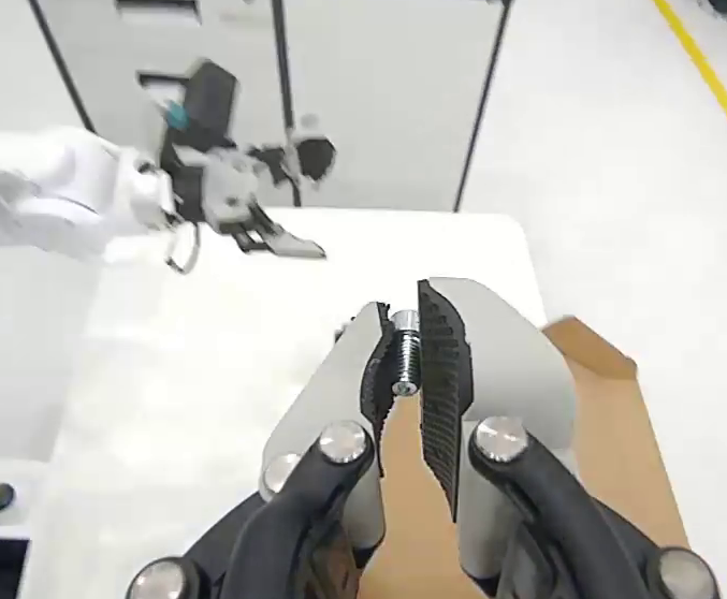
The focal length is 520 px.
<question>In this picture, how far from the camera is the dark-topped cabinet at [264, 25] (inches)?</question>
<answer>34.1 in</answer>
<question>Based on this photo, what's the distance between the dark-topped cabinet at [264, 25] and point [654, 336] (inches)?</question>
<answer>52.4 in</answer>
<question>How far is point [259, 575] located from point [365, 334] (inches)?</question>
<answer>2.3 in</answer>
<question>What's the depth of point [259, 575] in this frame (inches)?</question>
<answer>2.7 in</answer>
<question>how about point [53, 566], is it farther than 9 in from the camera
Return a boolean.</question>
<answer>true</answer>
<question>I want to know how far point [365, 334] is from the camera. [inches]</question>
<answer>4.7 in</answer>
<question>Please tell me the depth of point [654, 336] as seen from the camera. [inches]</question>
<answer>58.4 in</answer>
